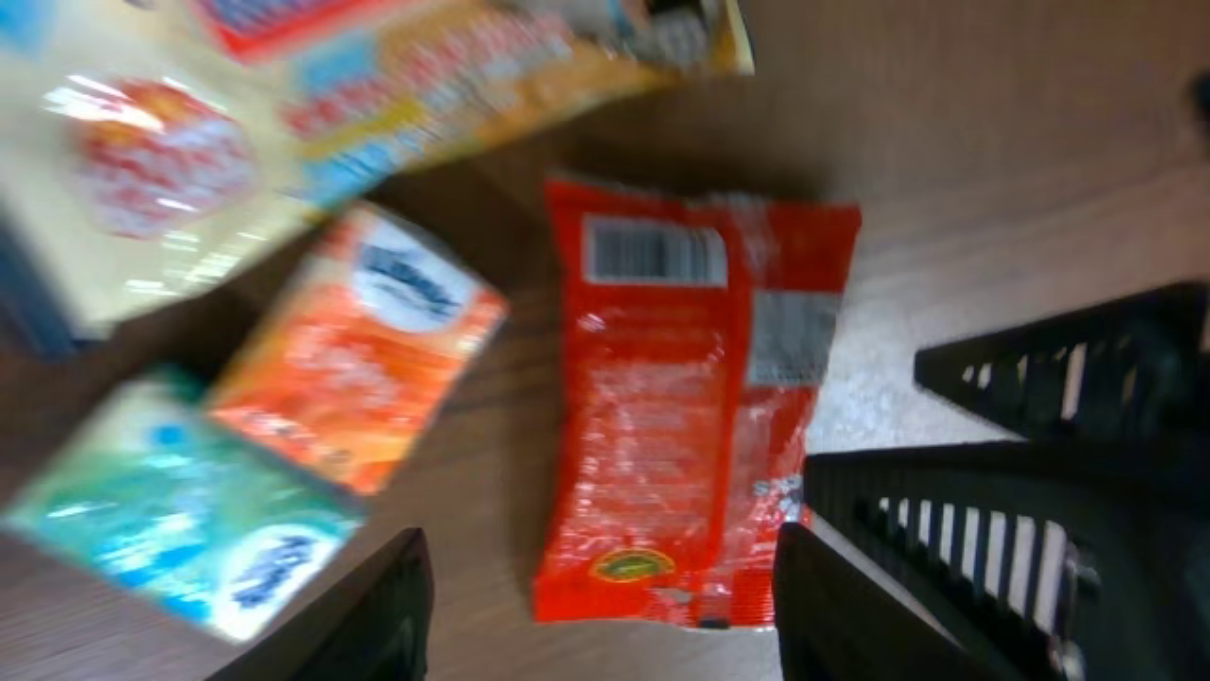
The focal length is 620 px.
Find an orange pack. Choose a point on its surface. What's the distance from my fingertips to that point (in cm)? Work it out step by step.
Where the fingertips would meet: at (600, 558), depth ≈ 9.5 cm
Orange pack: at (704, 282), depth ≈ 19.3 cm
Ahead = object depth - fingertip depth = 19.3 - 9.5 = 9.8 cm
Right of the fingertips ≈ 3.1 cm
Down from the fingertips ≈ -5.2 cm
Straight-line distance = √(ahead² + right² + down²) = √(9.8² + 3.1² + (-5.2)²) = 11.5 cm
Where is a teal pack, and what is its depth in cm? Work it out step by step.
Location: (165, 507)
Opposite edges: (74, 435), (290, 596)
Size in pixels = √((290 - 74)² + (596 - 435)²) = 269 px
Actual size ≈ 7.4 cm
Depth = focal length · actual size / size in pixels = 620 · 7.4 / 269 = 17.1 cm
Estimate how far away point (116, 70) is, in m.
0.148
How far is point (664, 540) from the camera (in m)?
0.216
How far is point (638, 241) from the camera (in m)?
0.191
